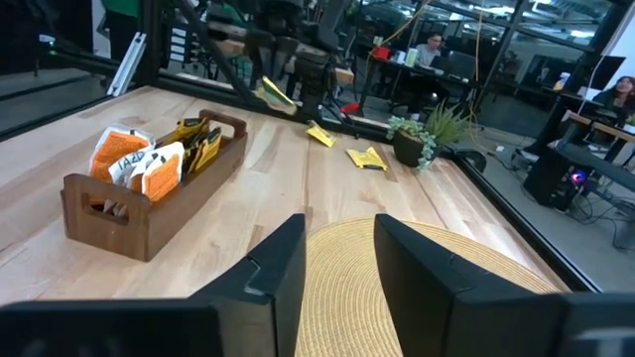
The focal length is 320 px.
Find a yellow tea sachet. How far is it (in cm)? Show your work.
Position in the image: (316, 132)
Endpoints: (310, 127), (334, 143)
Apparent span = sqrt((334 - 310)^2 + (143 - 127)^2) = 29 px
True span: about 6.2 cm
Depth = focal length * true span / apparent span = 320 * 6.2 / 29 = 68.4 cm
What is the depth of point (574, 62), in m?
3.653
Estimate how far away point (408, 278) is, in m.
0.078
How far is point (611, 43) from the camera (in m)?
3.437
